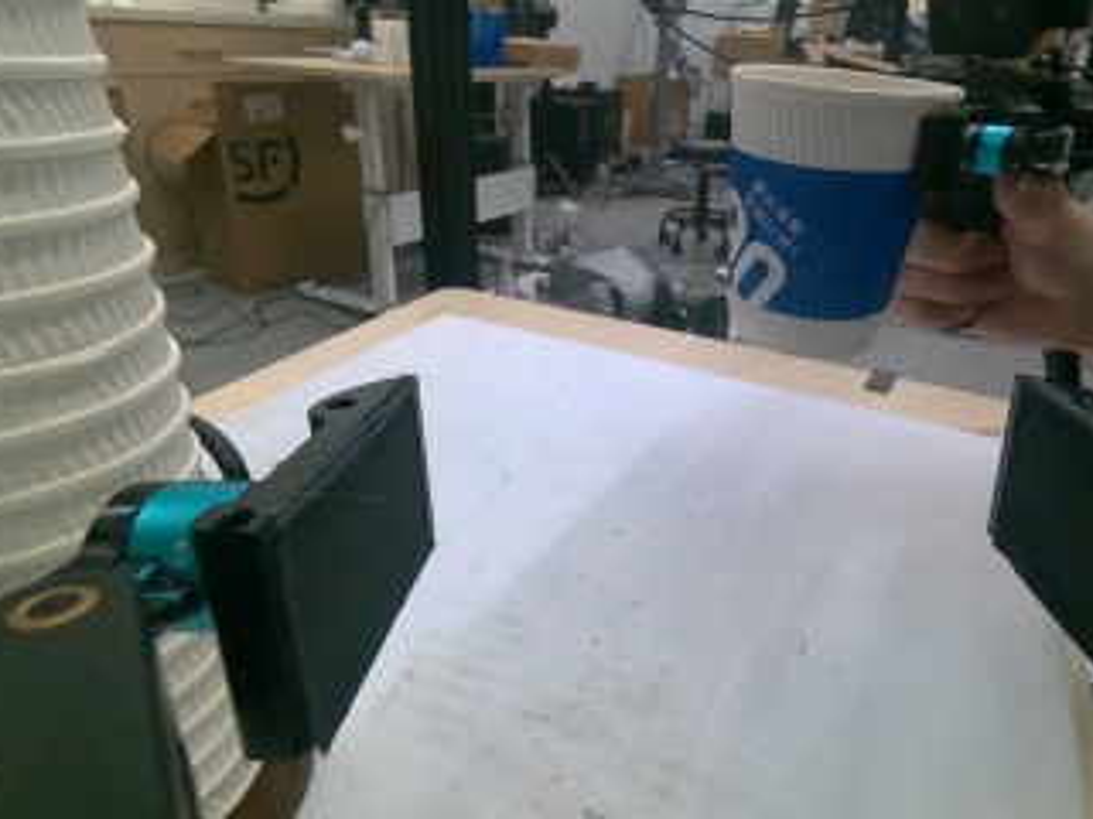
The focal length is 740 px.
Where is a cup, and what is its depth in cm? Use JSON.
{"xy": [824, 121], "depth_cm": 22.2}
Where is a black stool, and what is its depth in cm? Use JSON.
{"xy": [701, 151], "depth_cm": 307.9}
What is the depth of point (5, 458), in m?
0.16
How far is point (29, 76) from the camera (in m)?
0.15
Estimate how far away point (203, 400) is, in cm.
51.6
